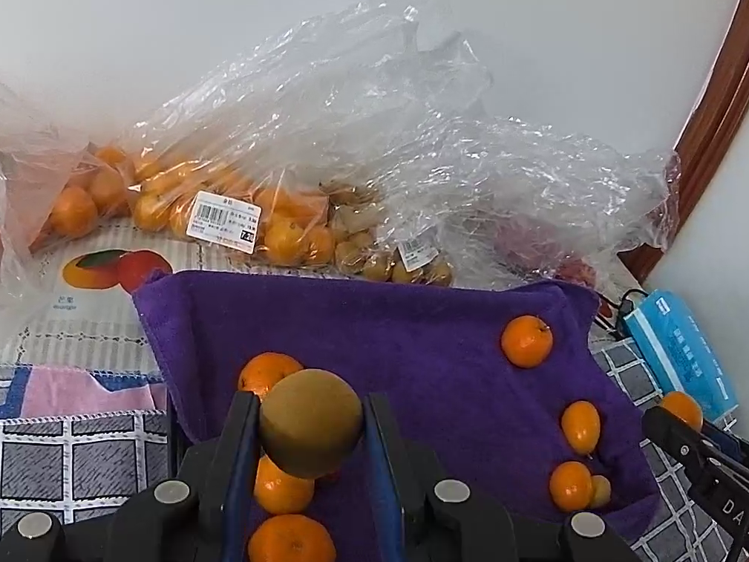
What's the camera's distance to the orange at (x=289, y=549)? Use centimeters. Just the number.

18.1

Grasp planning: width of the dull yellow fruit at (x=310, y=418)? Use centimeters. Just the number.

2.6

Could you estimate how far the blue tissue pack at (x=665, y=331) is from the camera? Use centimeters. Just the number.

36.3

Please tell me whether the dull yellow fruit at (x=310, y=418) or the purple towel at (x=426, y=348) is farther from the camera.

purple towel

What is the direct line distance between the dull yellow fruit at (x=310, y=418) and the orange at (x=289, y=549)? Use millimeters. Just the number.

113

